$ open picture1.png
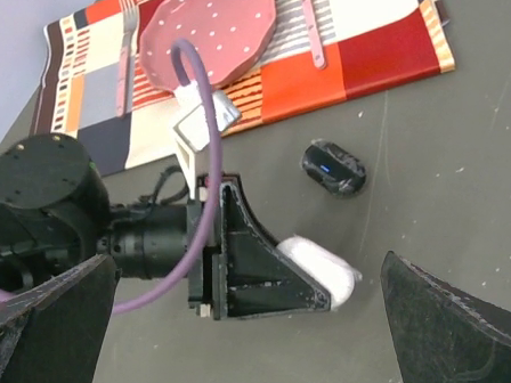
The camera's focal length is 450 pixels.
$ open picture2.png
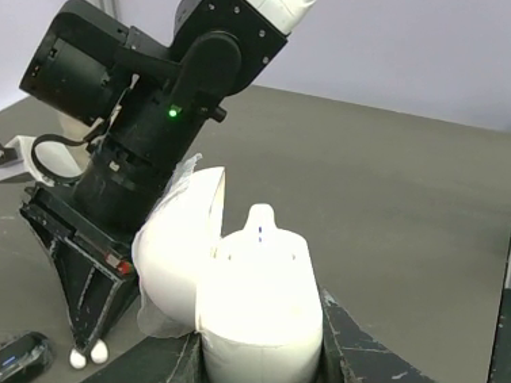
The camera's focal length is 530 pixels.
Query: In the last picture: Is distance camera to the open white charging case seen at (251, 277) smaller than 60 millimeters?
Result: no
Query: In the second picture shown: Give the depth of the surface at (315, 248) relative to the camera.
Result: about 525 millimeters
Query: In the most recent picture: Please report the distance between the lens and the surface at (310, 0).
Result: about 329 millimeters
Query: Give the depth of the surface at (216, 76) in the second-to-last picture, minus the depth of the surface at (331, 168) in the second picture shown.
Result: -112 millimeters
